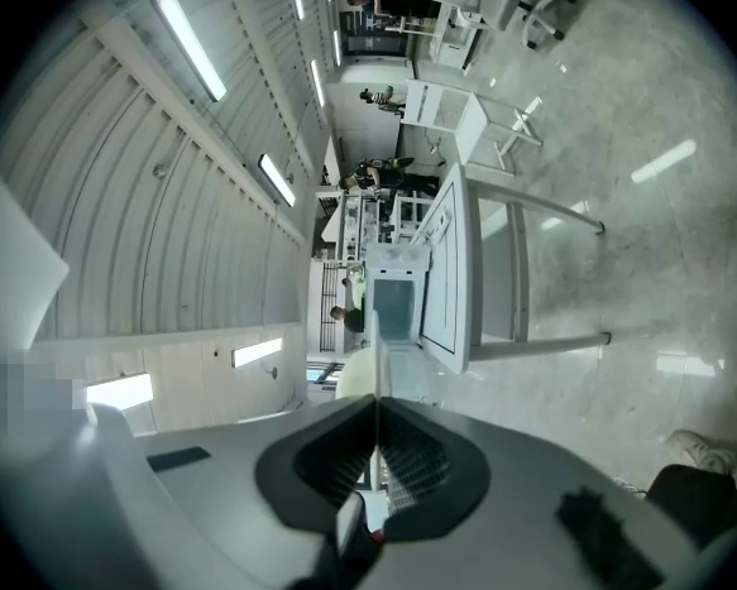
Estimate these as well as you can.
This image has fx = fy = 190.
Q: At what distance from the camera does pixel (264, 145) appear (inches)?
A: 96.2 in
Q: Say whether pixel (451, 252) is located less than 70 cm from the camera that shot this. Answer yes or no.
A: Yes
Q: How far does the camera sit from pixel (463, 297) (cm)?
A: 43.8 cm
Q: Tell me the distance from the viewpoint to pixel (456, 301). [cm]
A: 47.4 cm
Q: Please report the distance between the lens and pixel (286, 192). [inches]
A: 109.7 in
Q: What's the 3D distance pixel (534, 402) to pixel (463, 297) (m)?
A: 1.060 m
